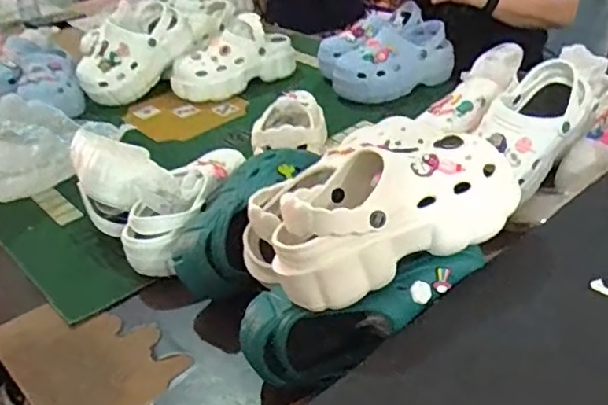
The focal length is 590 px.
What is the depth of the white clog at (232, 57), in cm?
124.9
